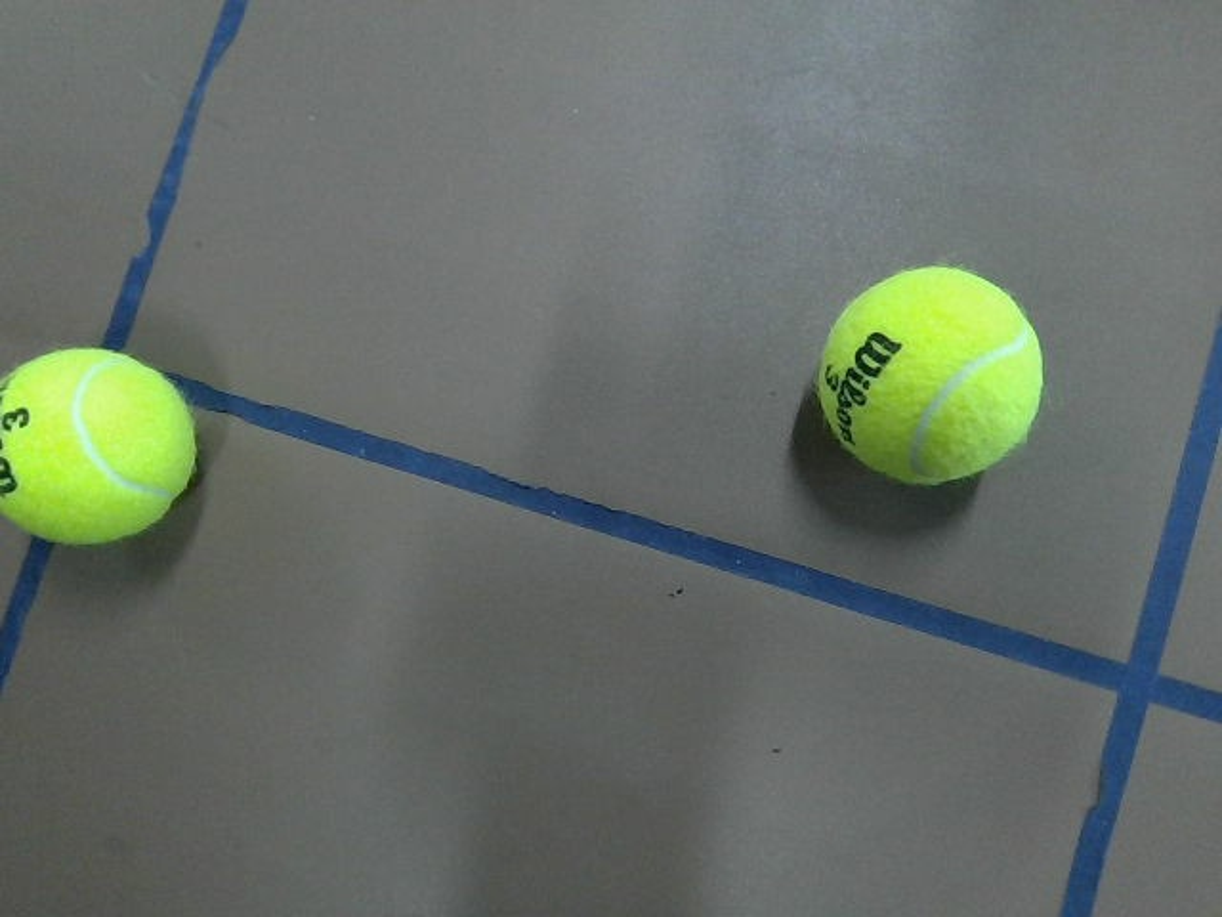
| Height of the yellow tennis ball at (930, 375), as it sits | 2.5 inches. |
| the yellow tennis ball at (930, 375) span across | 2.6 inches. |
